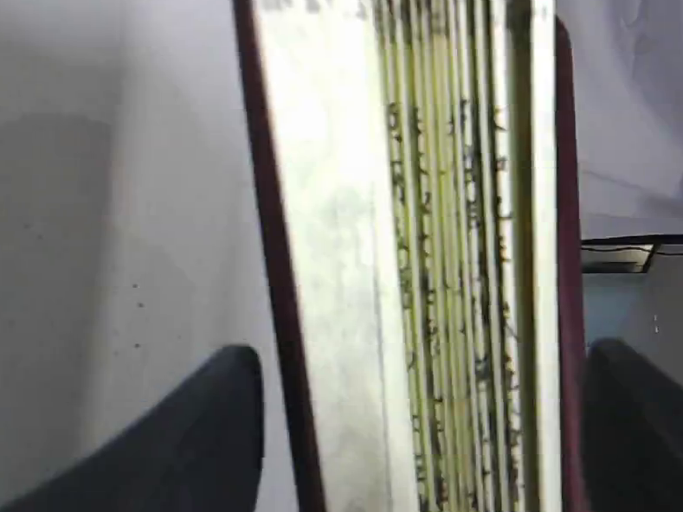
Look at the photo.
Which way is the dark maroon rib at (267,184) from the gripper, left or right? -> left
